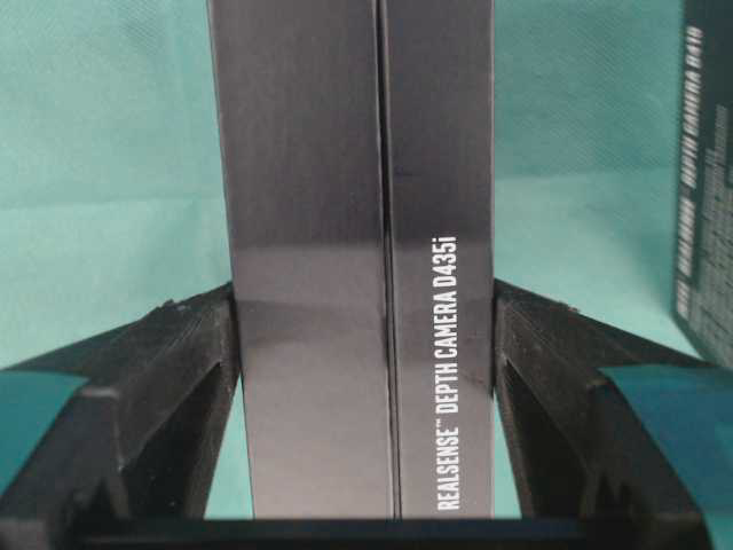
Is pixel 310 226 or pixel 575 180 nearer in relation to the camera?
pixel 310 226

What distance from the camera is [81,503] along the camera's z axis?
9.0 cm

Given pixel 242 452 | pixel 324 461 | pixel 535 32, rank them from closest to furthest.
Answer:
pixel 324 461
pixel 535 32
pixel 242 452

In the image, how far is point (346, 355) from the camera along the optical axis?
14.7cm

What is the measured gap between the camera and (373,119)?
0.135 m

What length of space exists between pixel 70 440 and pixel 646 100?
0.221m

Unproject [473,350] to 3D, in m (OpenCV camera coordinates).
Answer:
(0.024, 0.016, 0.147)

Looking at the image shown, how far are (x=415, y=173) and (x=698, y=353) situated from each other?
6.77 inches

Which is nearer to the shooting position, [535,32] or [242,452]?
[535,32]

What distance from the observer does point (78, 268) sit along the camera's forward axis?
269 mm

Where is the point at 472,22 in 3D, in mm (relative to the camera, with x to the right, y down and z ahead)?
(21, -44, 131)

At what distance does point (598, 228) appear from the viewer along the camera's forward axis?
26.8 centimetres

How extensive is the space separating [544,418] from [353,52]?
76 millimetres

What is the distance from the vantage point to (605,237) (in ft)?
0.884

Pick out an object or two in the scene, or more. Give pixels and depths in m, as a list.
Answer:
- black box (356, 229): 0.141 m

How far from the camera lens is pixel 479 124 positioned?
13.6 centimetres

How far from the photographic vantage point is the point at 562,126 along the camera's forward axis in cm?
25.1

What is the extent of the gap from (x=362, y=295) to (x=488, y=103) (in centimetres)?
4.4
